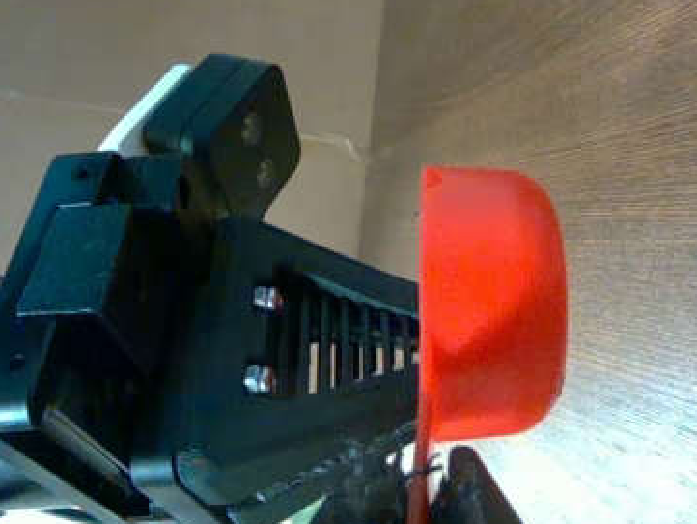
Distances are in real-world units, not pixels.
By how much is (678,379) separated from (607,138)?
122mm

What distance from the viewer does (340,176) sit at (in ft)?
2.853

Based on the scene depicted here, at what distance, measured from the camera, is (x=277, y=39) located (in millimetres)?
849

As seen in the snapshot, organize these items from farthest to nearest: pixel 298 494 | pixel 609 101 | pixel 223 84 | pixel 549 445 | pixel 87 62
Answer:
pixel 87 62 > pixel 549 445 > pixel 609 101 > pixel 223 84 > pixel 298 494

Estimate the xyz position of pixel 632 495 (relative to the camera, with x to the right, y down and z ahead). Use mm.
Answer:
(117, 96, 247)

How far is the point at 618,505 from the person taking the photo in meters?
0.256

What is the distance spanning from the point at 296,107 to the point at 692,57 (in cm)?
67.0

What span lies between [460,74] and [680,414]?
0.362 meters

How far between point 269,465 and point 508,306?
0.196 feet

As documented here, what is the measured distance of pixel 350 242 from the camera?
87.4 cm

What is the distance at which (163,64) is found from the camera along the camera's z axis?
2.725 ft

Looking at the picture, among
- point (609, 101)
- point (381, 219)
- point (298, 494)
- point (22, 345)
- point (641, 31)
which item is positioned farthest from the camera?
point (381, 219)

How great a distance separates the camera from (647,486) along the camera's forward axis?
238 mm

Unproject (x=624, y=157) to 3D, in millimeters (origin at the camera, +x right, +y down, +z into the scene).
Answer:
(126, -48, 273)

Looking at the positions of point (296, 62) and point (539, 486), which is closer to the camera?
point (539, 486)

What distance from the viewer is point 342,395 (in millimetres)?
137

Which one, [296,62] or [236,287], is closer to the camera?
[236,287]

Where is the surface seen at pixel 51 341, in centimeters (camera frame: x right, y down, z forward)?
(-5.1, 1.4, 11.4)

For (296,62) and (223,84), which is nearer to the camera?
(223,84)

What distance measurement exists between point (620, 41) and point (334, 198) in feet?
1.986

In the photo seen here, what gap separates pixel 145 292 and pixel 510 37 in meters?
0.359

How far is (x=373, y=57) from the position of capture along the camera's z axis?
2.844ft

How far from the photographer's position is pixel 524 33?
396 millimetres
